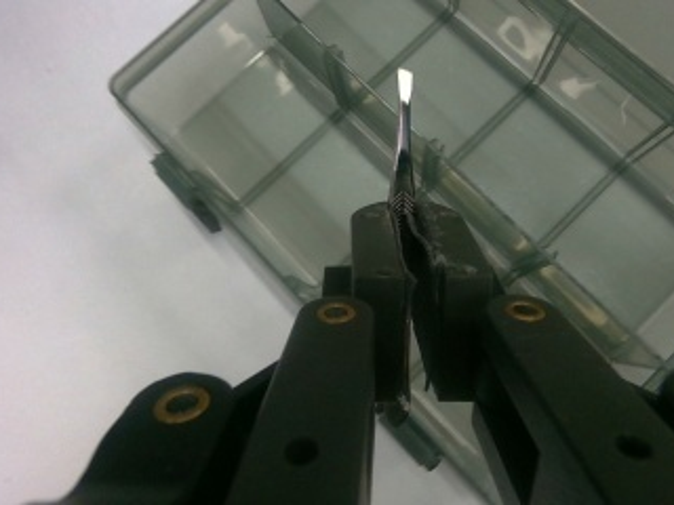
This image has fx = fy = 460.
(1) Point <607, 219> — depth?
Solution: 17 centimetres
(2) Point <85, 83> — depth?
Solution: 22 centimetres
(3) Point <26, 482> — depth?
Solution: 19 centimetres
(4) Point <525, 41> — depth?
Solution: 18 centimetres
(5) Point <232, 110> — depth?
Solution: 20 centimetres
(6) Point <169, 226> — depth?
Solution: 20 centimetres
